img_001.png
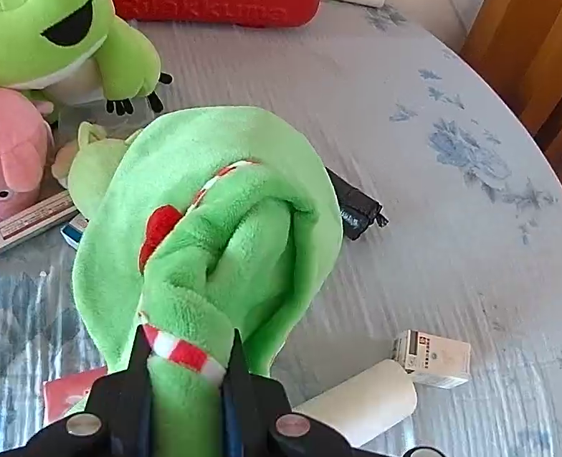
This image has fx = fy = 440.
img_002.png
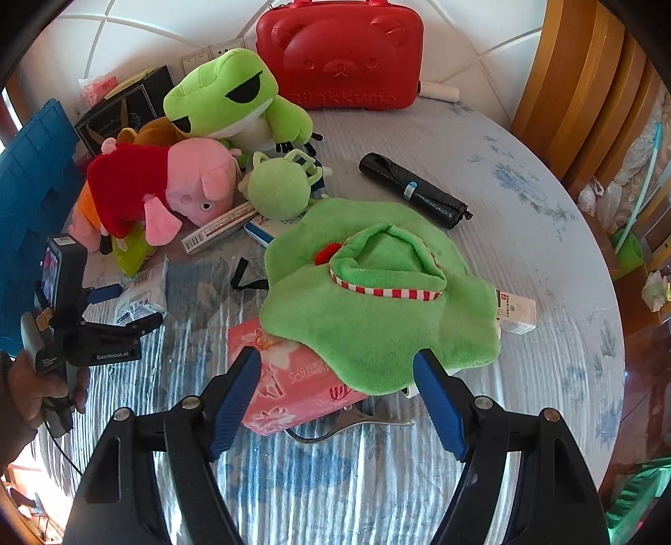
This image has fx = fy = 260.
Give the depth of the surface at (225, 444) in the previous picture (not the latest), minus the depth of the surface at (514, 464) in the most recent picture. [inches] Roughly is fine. -3 in.
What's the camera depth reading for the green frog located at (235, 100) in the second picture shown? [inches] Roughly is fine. 7 in.
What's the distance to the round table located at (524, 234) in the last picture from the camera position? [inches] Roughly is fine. 11 in.
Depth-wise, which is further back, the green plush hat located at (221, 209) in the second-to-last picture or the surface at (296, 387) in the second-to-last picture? The surface at (296, 387) in the second-to-last picture.
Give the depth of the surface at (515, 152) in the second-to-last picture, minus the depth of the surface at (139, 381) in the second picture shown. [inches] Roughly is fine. 11 in.
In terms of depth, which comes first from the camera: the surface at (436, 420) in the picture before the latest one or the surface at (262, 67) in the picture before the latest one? The surface at (436, 420) in the picture before the latest one.
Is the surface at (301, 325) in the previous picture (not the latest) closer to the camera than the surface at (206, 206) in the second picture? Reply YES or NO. NO.
